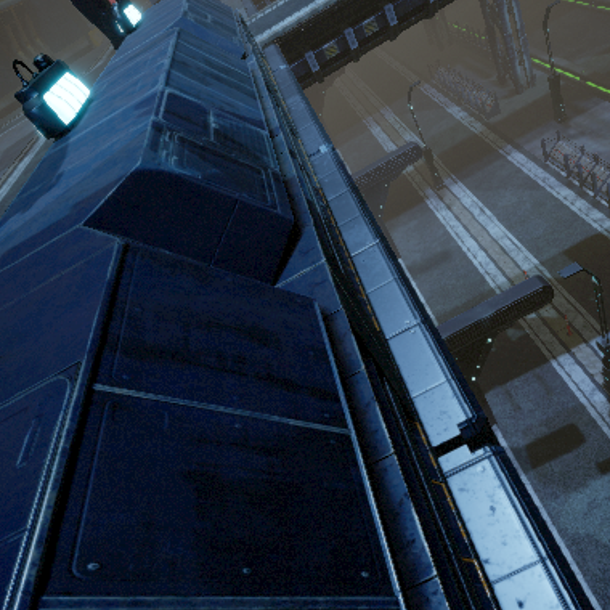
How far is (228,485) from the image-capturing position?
148 centimetres

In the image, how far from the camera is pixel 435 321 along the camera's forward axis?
21.9 meters

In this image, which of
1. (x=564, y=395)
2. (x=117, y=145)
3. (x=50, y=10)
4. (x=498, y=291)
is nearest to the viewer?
(x=117, y=145)

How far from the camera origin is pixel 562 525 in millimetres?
13047

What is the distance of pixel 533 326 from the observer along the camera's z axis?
18.8 metres

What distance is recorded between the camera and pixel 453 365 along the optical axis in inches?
152

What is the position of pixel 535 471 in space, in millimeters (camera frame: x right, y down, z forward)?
(7200, 5182, 14640)

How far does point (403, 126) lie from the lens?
3830cm

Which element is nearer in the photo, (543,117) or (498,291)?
(498,291)

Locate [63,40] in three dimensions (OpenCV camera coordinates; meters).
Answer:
(-17.54, -19.40, 45.00)

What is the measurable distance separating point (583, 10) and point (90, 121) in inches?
1858

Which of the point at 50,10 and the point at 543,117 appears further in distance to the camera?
the point at 50,10

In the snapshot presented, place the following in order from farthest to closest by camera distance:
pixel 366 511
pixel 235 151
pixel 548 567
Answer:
pixel 235 151
pixel 548 567
pixel 366 511

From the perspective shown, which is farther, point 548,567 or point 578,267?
point 578,267

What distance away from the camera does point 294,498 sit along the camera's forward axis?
1.52 metres

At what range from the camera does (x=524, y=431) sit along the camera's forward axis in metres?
15.8

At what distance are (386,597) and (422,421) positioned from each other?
7.55 ft

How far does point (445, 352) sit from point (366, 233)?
2206 millimetres

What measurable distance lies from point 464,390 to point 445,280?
2077cm

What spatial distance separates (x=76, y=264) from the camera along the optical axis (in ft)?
7.93

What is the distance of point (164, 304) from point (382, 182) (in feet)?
76.1

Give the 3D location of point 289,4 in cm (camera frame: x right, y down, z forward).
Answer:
(-27, -944, 1801)

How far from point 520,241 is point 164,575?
952 inches
